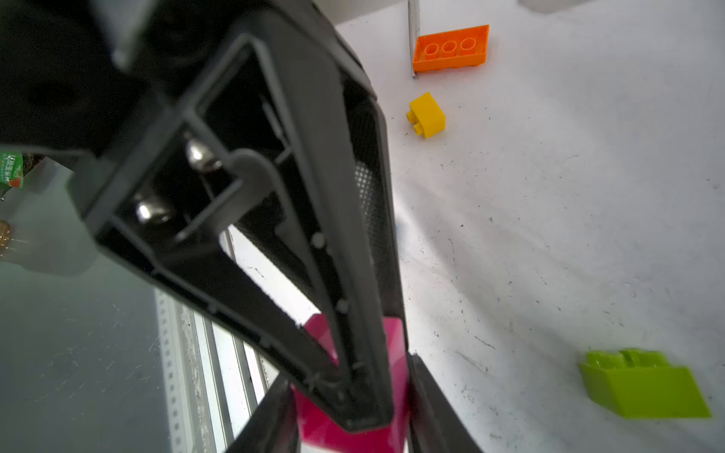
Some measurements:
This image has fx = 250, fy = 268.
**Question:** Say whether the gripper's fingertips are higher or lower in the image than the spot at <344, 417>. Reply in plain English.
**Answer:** In the image, the gripper's fingertips appear higher than the spot at <344, 417>.

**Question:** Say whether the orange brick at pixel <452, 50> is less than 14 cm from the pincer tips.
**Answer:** Nope

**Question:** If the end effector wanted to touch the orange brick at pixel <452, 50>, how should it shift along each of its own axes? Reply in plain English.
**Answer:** Shift 9.5 cm right, 12.1 cm up and 23.2 cm forward.

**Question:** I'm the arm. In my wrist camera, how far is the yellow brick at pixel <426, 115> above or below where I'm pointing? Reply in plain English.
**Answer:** That's 6.9 cm up, gripper frame.

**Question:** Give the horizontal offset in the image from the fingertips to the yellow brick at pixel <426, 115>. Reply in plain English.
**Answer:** 6.3 cm right, approximately.

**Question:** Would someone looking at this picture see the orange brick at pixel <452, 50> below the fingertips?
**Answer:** Nope.

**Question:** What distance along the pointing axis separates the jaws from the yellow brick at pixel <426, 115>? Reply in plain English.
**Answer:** Estimated 17.9 cm.

